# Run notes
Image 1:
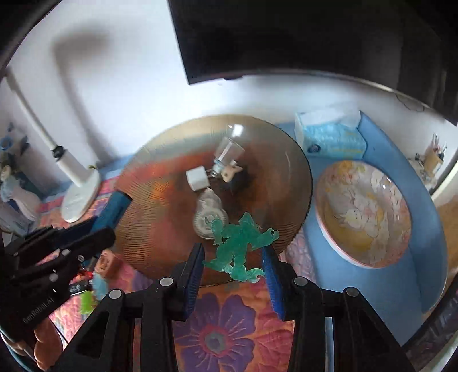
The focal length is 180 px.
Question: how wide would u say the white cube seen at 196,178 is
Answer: about 1.3 inches

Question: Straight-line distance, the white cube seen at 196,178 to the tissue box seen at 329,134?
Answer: about 9.6 inches

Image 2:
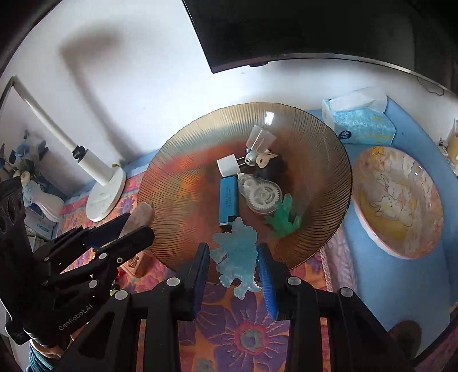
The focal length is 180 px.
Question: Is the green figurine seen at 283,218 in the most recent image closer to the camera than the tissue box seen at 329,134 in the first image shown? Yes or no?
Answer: yes

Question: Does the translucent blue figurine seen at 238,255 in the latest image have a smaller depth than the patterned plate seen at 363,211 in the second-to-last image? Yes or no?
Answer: yes

